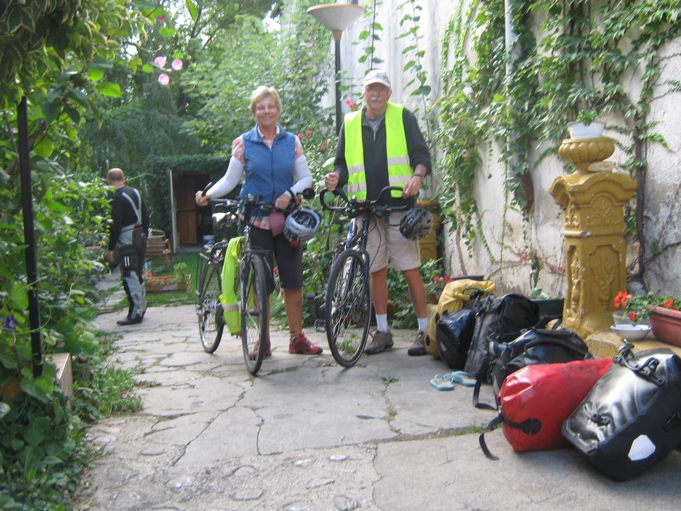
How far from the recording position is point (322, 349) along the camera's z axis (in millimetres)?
5664

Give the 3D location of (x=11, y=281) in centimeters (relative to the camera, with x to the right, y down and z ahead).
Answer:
(-139, 11, 321)

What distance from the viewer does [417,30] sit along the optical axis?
8117mm

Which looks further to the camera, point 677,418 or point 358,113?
point 358,113

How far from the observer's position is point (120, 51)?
4.04 metres

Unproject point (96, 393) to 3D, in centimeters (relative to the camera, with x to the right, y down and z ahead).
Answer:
(-139, 79, 436)

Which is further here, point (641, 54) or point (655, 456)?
point (641, 54)

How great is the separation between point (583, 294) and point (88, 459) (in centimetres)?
278

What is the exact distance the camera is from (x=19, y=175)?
356 centimetres

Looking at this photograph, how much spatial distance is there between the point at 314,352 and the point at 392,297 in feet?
5.12

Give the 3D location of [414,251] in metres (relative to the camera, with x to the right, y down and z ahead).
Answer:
(0.54, -0.03, 5.52)

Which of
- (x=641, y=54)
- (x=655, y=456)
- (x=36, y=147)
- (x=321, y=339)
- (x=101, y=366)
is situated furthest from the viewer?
(x=321, y=339)

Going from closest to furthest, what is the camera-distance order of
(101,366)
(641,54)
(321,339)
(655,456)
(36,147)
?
(655,456), (36,147), (641,54), (101,366), (321,339)

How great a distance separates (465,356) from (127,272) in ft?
15.4

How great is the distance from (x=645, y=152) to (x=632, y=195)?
251 millimetres

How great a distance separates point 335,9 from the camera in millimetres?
8055

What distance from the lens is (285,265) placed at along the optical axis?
17.7 feet

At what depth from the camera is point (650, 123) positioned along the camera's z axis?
166 inches

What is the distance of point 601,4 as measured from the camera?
458 cm

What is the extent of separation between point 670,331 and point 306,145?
21.3ft

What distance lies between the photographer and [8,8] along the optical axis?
2.35 m

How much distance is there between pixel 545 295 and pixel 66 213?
10.7ft

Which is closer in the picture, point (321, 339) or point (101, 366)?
point (101, 366)
